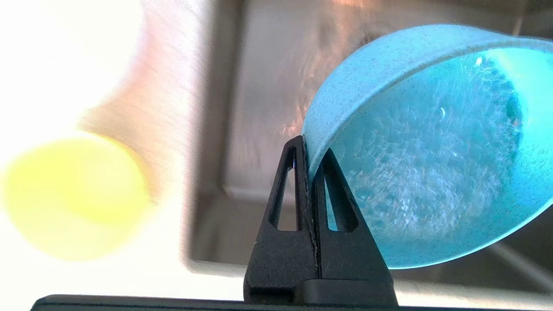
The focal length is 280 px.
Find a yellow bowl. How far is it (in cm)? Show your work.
Location: (74, 194)
Edge pixels: (53, 140), (101, 256)
Apparent span = √((101 − 53)² + (256 − 140)²) = 126 px
Physical span ≈ 12.6 cm
Depth = focal length × physical span ÷ apparent span = 280 × 12.6 ÷ 126 = 28.0 cm
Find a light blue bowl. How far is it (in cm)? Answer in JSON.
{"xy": [427, 151], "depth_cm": 16.1}
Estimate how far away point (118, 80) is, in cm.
25.1
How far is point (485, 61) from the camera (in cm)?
12.7
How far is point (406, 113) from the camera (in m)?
0.154
